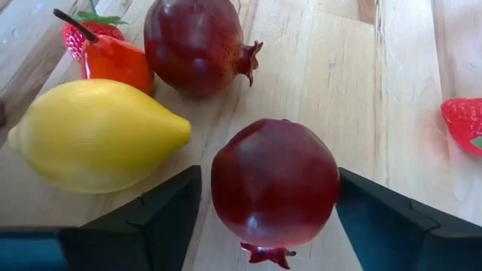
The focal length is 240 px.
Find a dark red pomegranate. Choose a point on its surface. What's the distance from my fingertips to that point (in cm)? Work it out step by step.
Where the fingertips would meet: at (265, 180), depth ≈ 11.0 cm
Dark red pomegranate: at (275, 191), depth ≈ 7.9 cm
Ahead = object depth - fingertip depth = 7.9 - 11.0 = -3.1 cm
Right of the fingertips ≈ 0.0 cm
Down from the fingertips ≈ -0.2 cm
Distance = √(ahead² + right² + down²) = √((-3.1)² + 0.0² + (-0.2)²) = 3.1 cm
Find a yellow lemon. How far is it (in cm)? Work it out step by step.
Pixel: (99, 135)
Edges: (65, 190), (131, 86)
Size in the image = √((131 - 65)² + (190 - 86)²) = 123 px
Physical size ≈ 4.7 cm
Distance from the camera = focal length × physical size / size in the image = 240 × 4.7 / 123 = 9.2 cm
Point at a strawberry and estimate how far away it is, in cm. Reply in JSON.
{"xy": [74, 42], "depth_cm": 12.3}
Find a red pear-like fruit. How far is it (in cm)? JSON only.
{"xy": [117, 62], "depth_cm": 10.7}
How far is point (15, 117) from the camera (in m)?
0.122
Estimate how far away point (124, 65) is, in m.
0.109
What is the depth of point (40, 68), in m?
0.134
